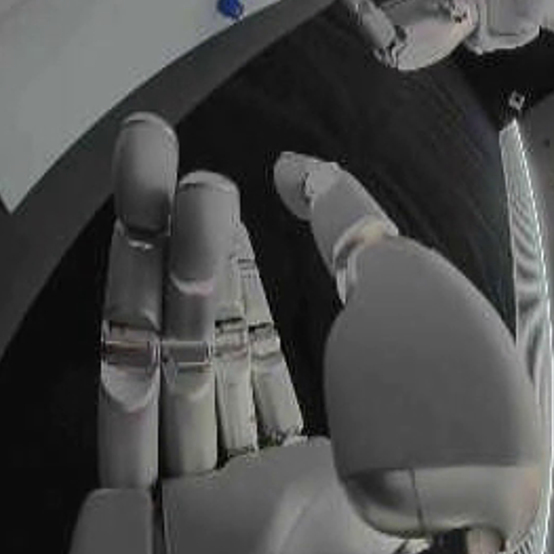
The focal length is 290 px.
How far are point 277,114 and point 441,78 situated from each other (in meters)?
1.518

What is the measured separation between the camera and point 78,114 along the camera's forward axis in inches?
6.41

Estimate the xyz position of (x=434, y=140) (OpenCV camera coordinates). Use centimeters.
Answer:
(87.9, -62.6, 137.4)

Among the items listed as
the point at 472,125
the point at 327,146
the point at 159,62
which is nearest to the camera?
the point at 159,62

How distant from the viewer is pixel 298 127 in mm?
977

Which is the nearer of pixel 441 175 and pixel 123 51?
pixel 123 51

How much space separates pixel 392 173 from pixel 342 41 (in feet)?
2.052

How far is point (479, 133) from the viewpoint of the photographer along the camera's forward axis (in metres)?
1.745

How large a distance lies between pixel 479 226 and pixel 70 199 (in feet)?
6.022

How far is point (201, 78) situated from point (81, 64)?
0.224 m

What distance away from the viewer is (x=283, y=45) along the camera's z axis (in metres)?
1.027

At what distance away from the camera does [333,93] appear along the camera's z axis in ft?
3.593

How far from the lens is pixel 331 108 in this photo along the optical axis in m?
1.067

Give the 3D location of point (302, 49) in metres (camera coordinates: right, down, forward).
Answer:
(0.092, -0.787, 1.078)

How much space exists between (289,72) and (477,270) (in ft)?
4.054

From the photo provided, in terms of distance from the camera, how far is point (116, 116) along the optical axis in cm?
22.7

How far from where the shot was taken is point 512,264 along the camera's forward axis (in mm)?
1564

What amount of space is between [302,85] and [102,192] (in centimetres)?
97.5

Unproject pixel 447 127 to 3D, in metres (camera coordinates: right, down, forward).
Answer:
(1.059, -0.765, 1.490)

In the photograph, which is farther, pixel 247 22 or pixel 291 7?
pixel 291 7

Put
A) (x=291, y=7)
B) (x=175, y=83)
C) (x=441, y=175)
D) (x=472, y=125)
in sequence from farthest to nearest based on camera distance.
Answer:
(x=472, y=125) > (x=441, y=175) > (x=291, y=7) > (x=175, y=83)

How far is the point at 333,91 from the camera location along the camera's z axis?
3.599ft

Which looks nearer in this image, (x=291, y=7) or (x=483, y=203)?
(x=291, y=7)
